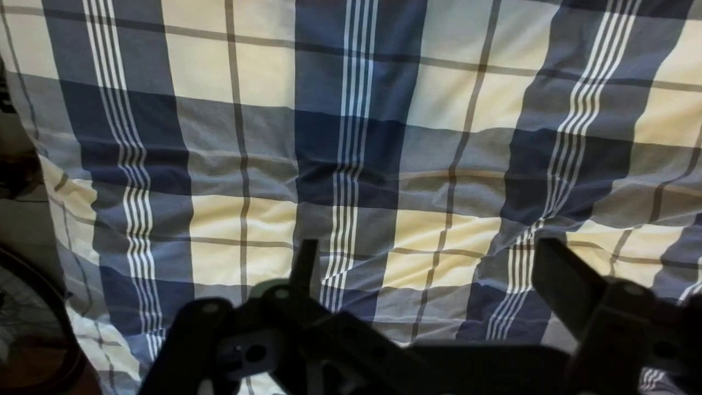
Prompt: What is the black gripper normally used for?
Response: Grasping and holding objects.

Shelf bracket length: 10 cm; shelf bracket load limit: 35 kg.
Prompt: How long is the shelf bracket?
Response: The shelf bracket is 10 cm long.

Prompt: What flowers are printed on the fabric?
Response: The fabric has no flowers on it; its pattern is plaid.

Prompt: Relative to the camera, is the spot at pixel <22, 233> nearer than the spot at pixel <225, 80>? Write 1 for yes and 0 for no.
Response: 0

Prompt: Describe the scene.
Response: A slightly wrinkled plaid fabric in navy, grey and cream, with thin white stripes, fills most of the view. Dark gripper parts reach in from the bottom edge. At the left, past the fabric's edge, there is a dim area with a dark curved object.

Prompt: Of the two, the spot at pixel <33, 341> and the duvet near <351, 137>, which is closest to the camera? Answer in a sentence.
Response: It's the duvet near <351, 137>.

